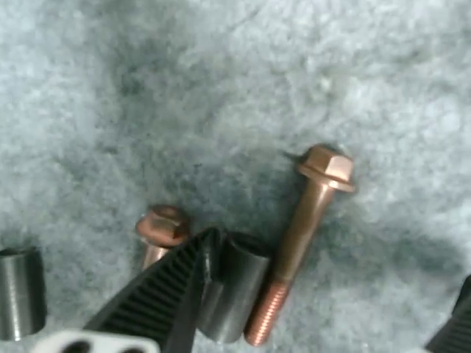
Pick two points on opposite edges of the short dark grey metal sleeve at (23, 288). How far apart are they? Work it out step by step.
Actual size ~ 3.4 cm
Endpoints: (23, 248), (23, 336)
Apparent size = 336 - 248 = 88 px
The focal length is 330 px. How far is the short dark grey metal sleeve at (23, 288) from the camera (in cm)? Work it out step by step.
Depth = focal length * actual size / apparent size = 330 * 3.4 / 88 = 12.8 cm
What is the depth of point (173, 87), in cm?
11.7
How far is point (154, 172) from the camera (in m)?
0.121
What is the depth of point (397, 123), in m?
0.105
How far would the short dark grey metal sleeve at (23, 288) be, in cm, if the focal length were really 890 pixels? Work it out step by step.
Depth = focal length * actual size / apparent size = 890 * 3.4 / 88 = 34.4 cm
